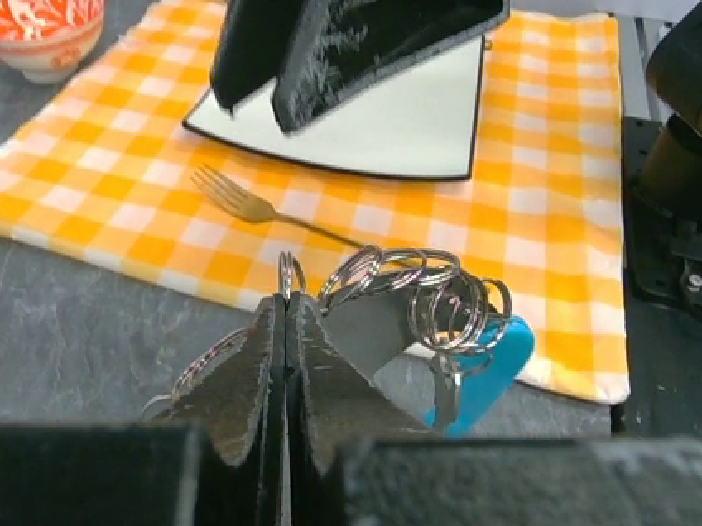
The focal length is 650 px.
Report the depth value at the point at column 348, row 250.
Roughly 0.428 m from the viewpoint.
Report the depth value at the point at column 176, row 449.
Roughly 0.034 m from the viewpoint.
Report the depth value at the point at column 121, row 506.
Roughly 0.031 m from the viewpoint.
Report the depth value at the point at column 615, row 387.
Roughly 0.368 m from the viewpoint.
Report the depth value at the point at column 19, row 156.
Roughly 0.458 m from the viewpoint.
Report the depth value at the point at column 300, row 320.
Roughly 0.131 m from the viewpoint.
